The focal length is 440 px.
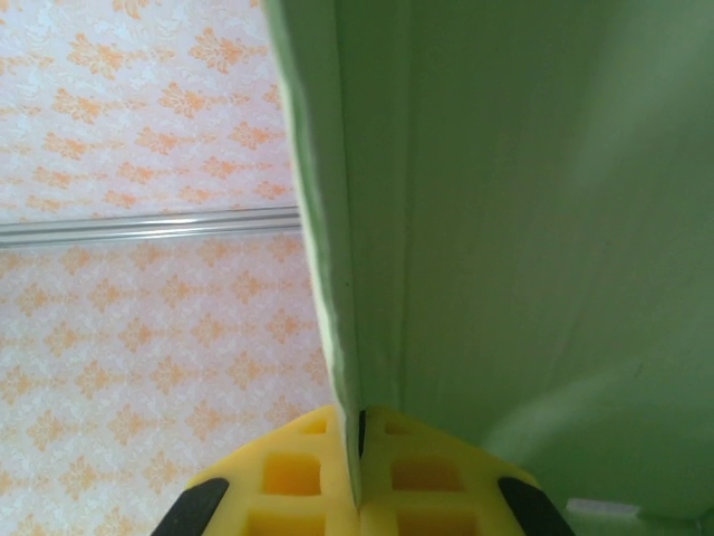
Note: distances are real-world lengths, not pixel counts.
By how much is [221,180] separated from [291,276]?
0.197m

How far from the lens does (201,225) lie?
767 mm

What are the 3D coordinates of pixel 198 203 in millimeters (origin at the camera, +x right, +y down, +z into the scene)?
(-279, -103, 743)

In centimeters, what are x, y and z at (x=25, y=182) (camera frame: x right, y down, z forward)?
(-50.4, -12.3, 64.7)

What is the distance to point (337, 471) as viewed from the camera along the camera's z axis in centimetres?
6.6

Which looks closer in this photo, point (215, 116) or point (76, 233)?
point (215, 116)

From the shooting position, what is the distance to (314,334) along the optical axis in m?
0.722

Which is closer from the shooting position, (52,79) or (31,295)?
(52,79)

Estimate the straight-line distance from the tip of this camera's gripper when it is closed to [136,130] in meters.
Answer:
0.584

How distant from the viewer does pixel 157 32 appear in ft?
1.387

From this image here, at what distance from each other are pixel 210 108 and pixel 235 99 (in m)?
0.037

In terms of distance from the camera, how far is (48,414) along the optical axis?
67.7 centimetres

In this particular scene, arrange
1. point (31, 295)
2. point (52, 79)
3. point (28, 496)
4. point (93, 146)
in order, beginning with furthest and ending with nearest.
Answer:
point (31, 295) → point (28, 496) → point (93, 146) → point (52, 79)

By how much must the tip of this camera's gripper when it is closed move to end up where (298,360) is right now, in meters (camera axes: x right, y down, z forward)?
(-0.103, 0.120, 0.614)

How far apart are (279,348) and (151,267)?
0.903 ft

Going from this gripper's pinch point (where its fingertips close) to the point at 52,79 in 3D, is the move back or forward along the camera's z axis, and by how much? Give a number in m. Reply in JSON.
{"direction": "forward", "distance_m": 0.377}

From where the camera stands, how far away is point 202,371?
2.300 feet

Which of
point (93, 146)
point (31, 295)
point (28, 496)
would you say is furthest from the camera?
point (31, 295)

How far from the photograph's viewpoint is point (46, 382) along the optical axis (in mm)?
694

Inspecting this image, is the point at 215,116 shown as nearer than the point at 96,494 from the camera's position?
Yes

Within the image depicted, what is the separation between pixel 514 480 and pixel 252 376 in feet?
2.239

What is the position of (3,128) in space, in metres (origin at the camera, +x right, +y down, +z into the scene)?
(-0.445, -0.168, 0.538)

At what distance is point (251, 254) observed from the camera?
0.773 m

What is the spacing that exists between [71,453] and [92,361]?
13.9 cm

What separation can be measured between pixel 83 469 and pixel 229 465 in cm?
75.8

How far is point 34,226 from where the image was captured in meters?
0.758

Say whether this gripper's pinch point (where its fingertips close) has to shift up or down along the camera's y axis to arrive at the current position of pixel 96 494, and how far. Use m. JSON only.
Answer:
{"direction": "down", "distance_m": 0.303}
